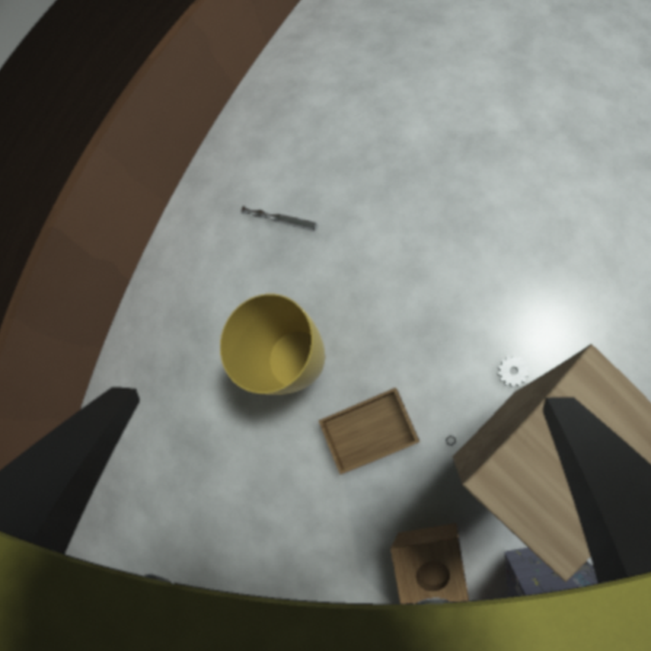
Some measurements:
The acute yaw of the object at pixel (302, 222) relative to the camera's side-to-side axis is 21 degrees.
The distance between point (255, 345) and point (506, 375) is 25.5 centimetres.
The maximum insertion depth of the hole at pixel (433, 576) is 1.9 centimetres.
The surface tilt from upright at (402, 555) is 89 degrees.
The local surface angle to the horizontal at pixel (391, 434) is 0 degrees.
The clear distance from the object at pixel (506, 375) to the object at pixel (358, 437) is 9.8 centimetres.
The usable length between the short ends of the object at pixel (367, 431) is 7.8 centimetres.
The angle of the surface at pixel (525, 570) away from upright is 0 degrees.
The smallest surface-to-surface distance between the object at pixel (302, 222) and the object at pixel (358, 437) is 20.3 centimetres.
